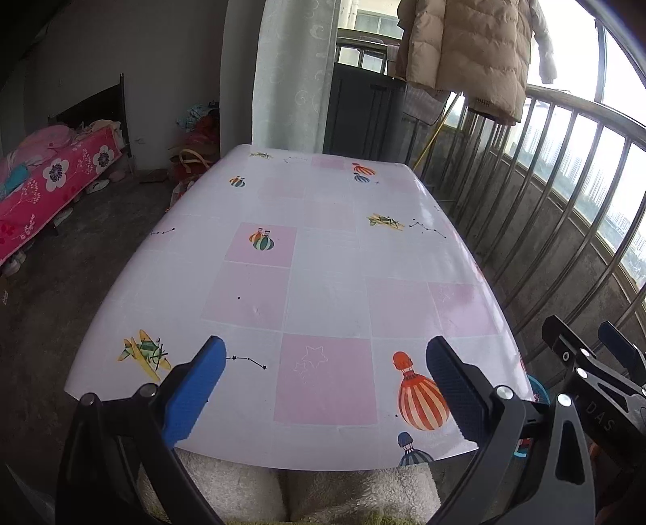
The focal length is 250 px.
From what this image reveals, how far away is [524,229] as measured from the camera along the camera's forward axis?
2.508ft

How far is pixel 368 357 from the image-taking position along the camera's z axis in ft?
0.782

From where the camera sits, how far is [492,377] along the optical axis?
224 millimetres

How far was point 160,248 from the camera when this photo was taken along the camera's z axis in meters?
0.308

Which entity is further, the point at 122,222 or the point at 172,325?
the point at 122,222

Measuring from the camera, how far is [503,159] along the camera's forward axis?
94.5 centimetres

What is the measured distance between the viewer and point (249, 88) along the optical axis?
65.7 centimetres

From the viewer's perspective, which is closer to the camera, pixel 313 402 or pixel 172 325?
pixel 313 402

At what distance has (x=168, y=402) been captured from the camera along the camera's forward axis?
5.9 centimetres

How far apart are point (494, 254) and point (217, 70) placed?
1.944 meters

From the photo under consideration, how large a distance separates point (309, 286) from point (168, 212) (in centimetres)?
30.4

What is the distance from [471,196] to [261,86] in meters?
1.250

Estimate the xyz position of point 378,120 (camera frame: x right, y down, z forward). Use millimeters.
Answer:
(237, -642, 901)

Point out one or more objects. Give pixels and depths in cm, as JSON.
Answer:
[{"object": "table", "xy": [323, 250], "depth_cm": 35.3}]

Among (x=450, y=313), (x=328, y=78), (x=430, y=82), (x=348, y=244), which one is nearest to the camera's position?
(x=450, y=313)

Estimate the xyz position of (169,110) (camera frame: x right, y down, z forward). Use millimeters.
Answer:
(-1116, -1168, 1262)

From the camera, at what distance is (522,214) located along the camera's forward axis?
2.693 ft

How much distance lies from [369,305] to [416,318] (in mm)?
60
